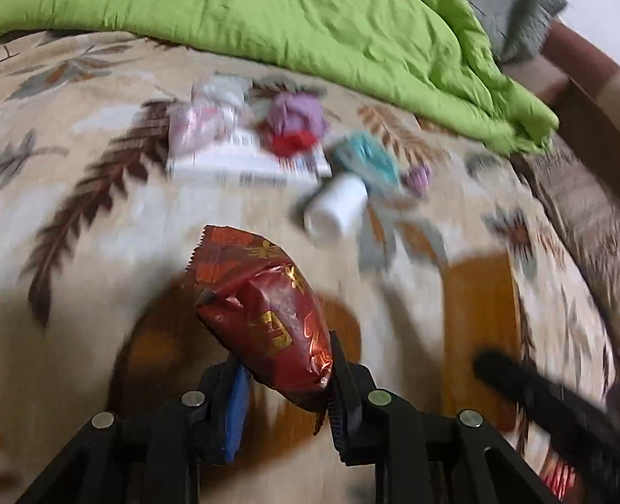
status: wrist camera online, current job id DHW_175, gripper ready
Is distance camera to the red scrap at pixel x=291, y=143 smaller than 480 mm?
yes
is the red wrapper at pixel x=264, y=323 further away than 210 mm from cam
no
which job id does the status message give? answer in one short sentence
the job id is DHW_175.
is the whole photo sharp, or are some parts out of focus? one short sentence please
some parts are out of focus, including the small items in the background.
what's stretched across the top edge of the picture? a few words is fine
a bright green quilted cover
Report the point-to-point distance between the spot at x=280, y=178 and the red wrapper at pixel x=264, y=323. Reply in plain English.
The direct distance between the spot at x=280, y=178 and the red wrapper at pixel x=264, y=323 works out to 155 mm.
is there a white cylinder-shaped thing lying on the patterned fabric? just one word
yes
